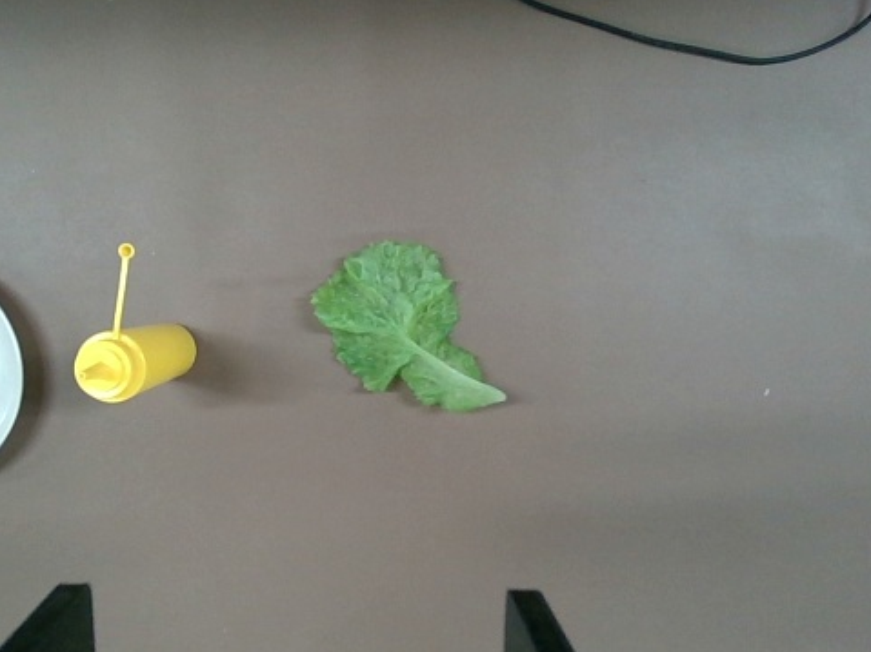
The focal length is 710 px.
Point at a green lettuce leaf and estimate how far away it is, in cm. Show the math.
Location: (390, 311)
Edges: (360, 250), (436, 403)
Size in the image = √((436 - 360)² + (403 - 250)²) = 171 px
Actual size ≈ 14.1 cm
Distance from the camera = focal length · actual size / size in the image = 710 · 14.1 / 171 = 58.5 cm
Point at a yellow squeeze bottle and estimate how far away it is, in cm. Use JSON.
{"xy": [122, 364], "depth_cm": 45.4}
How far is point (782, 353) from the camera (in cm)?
59.0
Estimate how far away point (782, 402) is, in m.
0.593
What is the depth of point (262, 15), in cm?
57.8
